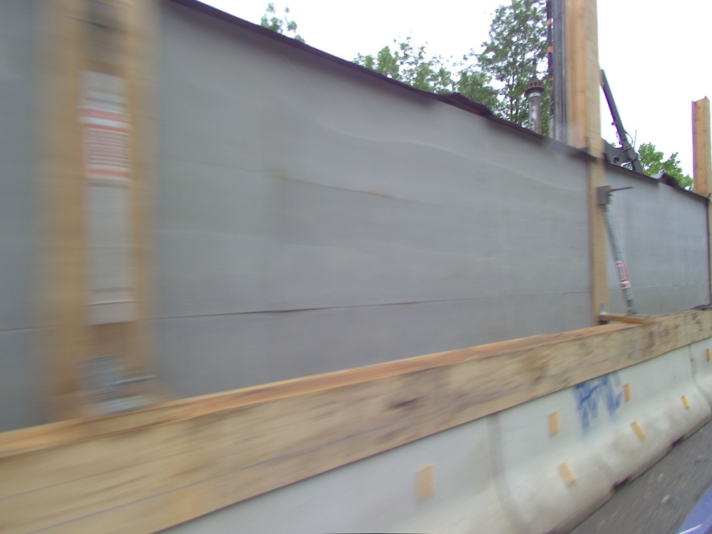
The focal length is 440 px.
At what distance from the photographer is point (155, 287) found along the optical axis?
1.78 metres

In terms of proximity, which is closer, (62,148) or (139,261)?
(62,148)

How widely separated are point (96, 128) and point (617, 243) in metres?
4.57

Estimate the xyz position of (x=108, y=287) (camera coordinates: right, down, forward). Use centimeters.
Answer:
(-91, 7, 168)

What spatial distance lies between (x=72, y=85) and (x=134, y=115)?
21 centimetres

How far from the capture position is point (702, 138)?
675 cm

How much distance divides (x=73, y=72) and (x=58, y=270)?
680mm

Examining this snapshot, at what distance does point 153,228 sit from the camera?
178cm

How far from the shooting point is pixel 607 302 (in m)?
4.13

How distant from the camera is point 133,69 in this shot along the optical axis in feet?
5.73

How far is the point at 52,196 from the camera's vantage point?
1.59 m

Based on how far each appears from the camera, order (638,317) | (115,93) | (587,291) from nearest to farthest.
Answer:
(115,93) < (587,291) < (638,317)

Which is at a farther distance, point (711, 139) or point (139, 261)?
point (711, 139)

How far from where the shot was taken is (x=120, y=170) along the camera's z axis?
1.74 metres

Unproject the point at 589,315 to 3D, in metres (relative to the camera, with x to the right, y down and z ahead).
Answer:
(2.16, 0.43, 3.98)

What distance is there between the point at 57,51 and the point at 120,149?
0.35 meters

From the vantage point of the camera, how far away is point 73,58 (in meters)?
1.62

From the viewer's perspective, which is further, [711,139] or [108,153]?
[711,139]

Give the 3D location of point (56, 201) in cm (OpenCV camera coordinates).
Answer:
(-105, -22, 160)

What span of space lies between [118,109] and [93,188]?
0.31 metres

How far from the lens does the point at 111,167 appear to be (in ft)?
5.20

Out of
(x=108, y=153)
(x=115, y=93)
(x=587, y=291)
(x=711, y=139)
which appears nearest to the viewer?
(x=108, y=153)

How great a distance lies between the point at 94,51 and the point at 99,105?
0.20 m
